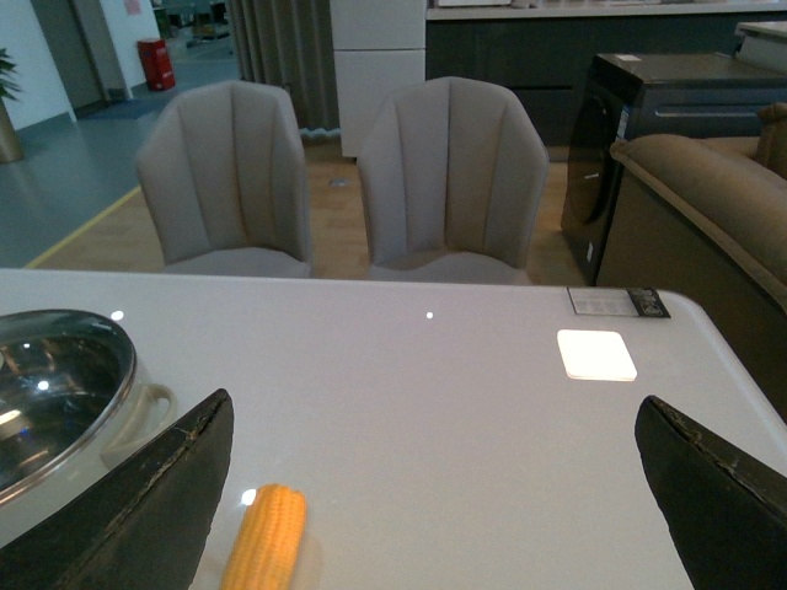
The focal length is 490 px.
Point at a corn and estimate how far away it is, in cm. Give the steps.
Location: (263, 541)
Endpoints: (238, 533), (298, 552)
Apparent size = √((298 − 238)² + (552 − 533)²) = 63 px
Physical size ≈ 4.9 cm
Distance = focal length × physical size ÷ apparent size = 490 × 4.9 ÷ 63 = 38.1 cm
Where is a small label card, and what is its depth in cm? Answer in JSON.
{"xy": [617, 302], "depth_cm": 75.2}
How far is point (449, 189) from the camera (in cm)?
123.9
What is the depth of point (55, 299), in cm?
78.0
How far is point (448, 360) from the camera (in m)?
0.65
